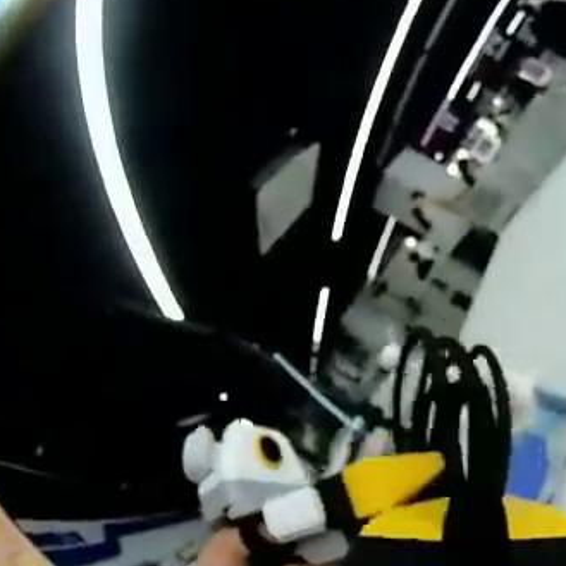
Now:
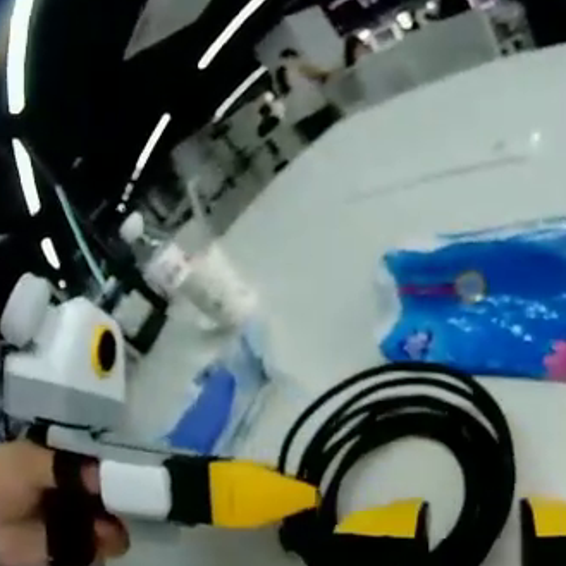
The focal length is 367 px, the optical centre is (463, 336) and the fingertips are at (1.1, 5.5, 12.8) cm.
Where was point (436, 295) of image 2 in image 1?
out of view
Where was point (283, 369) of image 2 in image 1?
out of view
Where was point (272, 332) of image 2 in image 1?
[565, 389]
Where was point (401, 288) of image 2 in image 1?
out of view
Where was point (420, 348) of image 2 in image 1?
out of view
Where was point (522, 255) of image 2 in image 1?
out of view
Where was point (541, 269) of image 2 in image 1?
out of view
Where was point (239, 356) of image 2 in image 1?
[541, 418]
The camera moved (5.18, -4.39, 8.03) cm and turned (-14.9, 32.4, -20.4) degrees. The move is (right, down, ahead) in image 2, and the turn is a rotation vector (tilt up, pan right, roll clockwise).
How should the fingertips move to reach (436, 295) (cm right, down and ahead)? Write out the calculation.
Match in image 1: out of view, so can't triangulate
Depth ~ 20.6 cm
Right of the camera = (x - centre x) * depth / focal length = (436 - 463) * 20.6 / 367 = -1.5 cm
Down from the camera = (y - centre y) * depth / focal length = (295 - 336) * 20.6 / 367 = -2.3 cm
Offset = (right, down, depth) - fingertips = (-1.5, -2.3, 20.6) - (1.1, 5.5, 12.8) = (-2.6, -7.8, 7.8) cm
Would the fingertips close on that exact spot? no
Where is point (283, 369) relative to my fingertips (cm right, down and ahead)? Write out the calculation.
Match in image 1: out of view, so can't triangulate
Depth ~ 25.2 cm
Right of the camera ~ -13.5 cm
Down from the camera ~ 2.5 cm
Offset = (right, down, depth) - fingertips = (-13.5, 2.5, 25.2) - (1.1, 5.5, 12.8) = (-14.6, -3.0, 12.4) cm
Would the fingertips close on that exact spot? no
